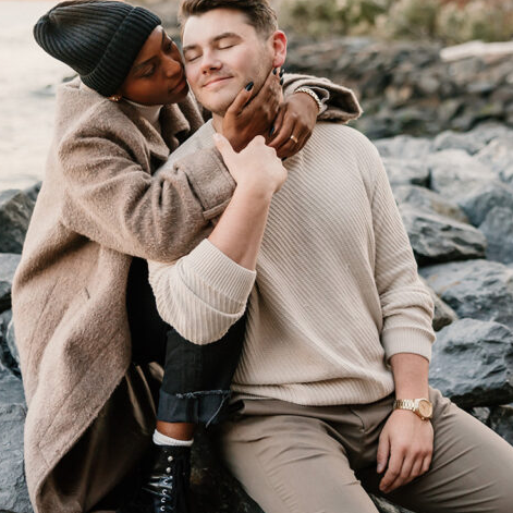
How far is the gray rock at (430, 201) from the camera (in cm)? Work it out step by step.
Endpoints: (392, 187), (468, 222)
Actual span ≈ 34.1 cm
Span in pixels = √((468 − 392)² + (222 − 187)²) = 84 px
Focal length ≈ 960 px
Depth = focal length × actual span ÷ span in pixels = 960 × 34.1 ÷ 84 = 389.7 cm
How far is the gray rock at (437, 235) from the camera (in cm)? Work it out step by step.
Endpoints: (401, 218), (486, 244)
Actual span ≈ 30.5 cm
Span in pixels = √((486 − 401)² + (244 − 218)²) = 89 px
Depth = focal length × actual span ÷ span in pixels = 960 × 30.5 ÷ 89 = 329.0 cm
